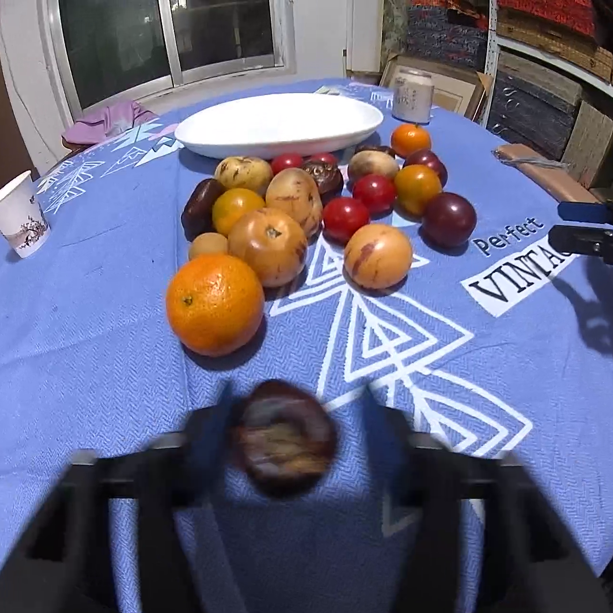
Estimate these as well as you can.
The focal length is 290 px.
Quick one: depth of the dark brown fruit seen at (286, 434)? Seen from the camera, the dark brown fruit seen at (286, 434) lies at a depth of 9.7 cm.
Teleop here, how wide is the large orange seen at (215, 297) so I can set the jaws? The large orange seen at (215, 297) is roughly 4.4 cm across.
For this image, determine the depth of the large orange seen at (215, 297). The large orange seen at (215, 297) is at a depth of 11.6 cm.
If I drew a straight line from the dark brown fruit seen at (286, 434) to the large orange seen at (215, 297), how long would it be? Taking depth into account, the dark brown fruit seen at (286, 434) and the large orange seen at (215, 297) are 6.0 cm apart.
